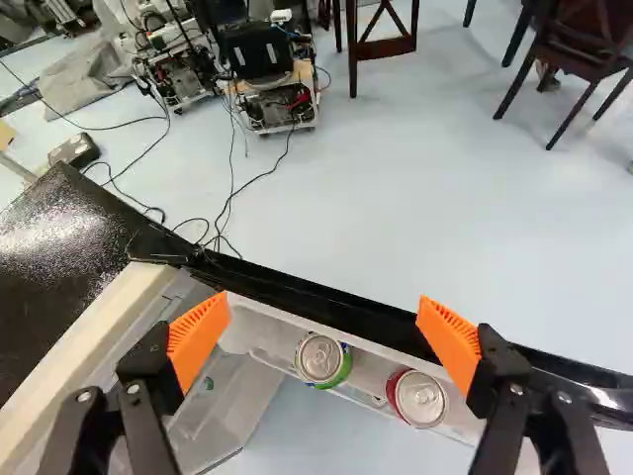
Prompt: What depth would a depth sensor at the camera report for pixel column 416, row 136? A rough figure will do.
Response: 144 centimetres

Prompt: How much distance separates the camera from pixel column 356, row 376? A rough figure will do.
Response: 34 centimetres

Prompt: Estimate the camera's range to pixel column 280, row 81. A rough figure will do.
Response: 124 centimetres

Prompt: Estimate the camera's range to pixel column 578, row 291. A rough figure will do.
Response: 92 centimetres

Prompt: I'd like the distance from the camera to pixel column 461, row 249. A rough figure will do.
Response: 107 centimetres

